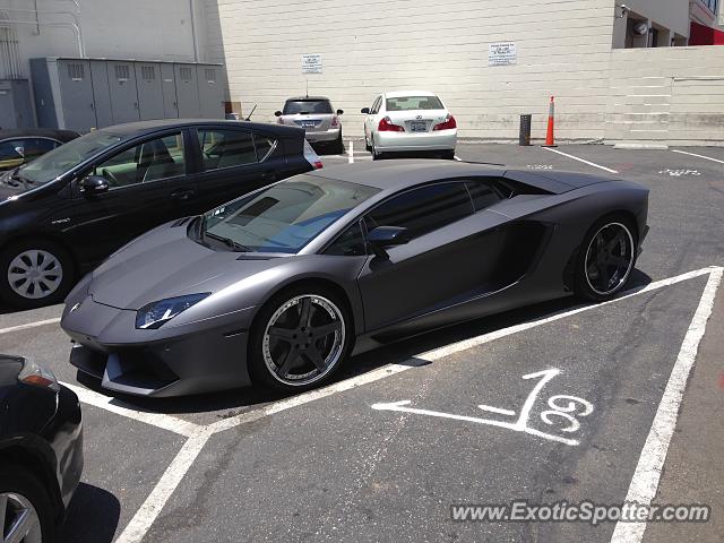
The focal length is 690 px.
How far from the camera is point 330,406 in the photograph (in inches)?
151

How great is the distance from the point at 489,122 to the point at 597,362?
16357mm

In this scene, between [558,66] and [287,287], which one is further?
[558,66]

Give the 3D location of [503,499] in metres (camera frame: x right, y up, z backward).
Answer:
(0.61, -0.98, -2.95)

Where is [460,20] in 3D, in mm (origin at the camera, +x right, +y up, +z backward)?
(2802, 7094, -19484)

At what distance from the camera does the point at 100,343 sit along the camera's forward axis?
12.3ft

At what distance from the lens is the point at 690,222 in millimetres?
8242

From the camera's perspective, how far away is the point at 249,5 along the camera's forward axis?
22.5 m

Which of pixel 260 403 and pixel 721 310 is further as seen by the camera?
pixel 721 310

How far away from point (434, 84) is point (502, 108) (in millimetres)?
2177

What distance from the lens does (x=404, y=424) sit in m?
3.61

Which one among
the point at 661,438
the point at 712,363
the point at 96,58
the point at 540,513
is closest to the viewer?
the point at 540,513

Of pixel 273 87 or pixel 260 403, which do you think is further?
pixel 273 87

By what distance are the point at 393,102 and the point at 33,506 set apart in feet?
45.8

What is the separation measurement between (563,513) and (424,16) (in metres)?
19.0

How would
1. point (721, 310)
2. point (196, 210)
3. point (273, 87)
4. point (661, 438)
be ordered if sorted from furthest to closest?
point (273, 87), point (196, 210), point (721, 310), point (661, 438)

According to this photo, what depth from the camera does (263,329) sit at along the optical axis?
3812 millimetres

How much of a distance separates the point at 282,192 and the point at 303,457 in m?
2.23

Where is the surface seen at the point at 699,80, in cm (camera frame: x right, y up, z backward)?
(849, 480, -1731)

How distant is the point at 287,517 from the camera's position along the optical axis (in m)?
2.86

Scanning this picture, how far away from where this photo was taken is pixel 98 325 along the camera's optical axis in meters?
3.85

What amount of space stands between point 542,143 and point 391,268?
51.7 feet

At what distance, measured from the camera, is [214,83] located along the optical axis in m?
20.8
